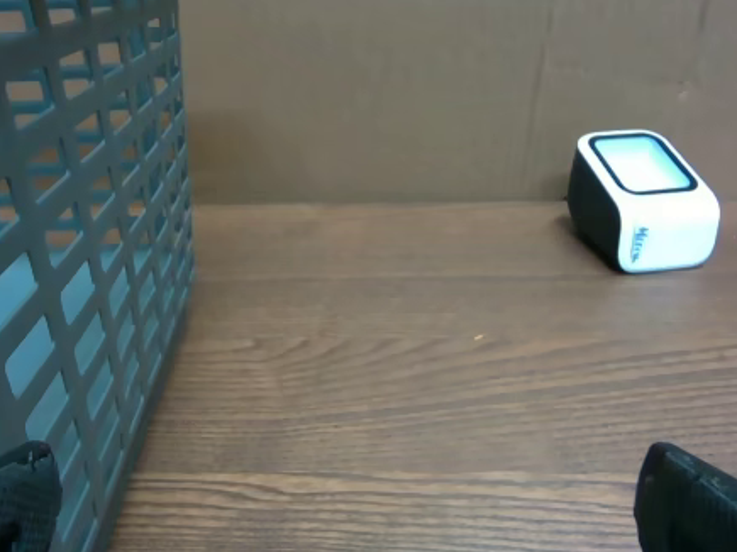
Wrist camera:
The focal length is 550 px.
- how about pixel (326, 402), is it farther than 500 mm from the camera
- no
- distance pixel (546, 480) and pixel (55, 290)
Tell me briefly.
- The distance separating pixel (546, 480) and pixel (55, 290) is roughly 25.6 cm.
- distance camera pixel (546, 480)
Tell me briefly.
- The estimated depth of pixel (546, 480) from the camera is 29.8 cm.
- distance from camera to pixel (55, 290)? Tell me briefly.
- From the lens, pixel (55, 290) is about 18.0 cm away.
